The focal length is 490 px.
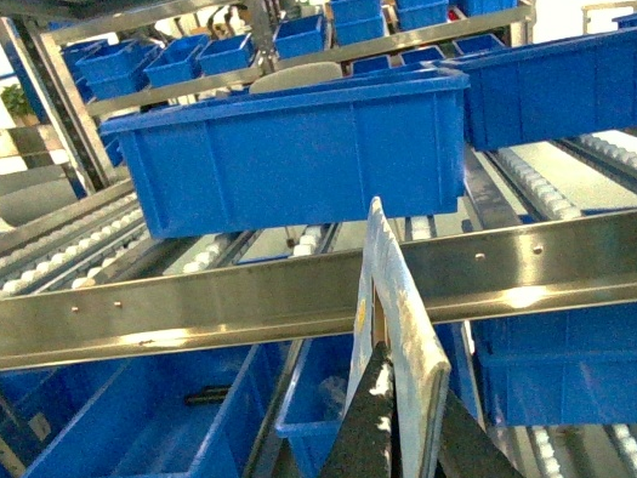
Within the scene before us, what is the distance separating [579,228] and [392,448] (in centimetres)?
47.0

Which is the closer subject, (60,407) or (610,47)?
(610,47)

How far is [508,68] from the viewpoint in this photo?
841mm

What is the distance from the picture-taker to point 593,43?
811mm

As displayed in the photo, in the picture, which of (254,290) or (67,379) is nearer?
(254,290)

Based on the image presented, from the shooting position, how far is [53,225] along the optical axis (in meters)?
1.18

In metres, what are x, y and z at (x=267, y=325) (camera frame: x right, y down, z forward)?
(-0.058, 0.101, 0.568)

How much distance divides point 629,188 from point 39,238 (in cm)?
115.2

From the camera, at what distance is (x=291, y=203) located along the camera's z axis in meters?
0.67

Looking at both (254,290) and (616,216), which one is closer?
(616,216)

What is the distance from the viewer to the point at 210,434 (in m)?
0.93

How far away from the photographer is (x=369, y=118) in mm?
602

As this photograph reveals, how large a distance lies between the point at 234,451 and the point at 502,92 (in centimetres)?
88.1

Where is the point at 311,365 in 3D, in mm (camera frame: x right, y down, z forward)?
(-15, 289, 1110)

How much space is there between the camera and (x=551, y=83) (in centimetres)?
84.3

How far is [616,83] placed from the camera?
831 millimetres

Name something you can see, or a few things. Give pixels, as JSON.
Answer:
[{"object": "bag", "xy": [403, 301]}]

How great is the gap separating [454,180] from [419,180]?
0.146 ft
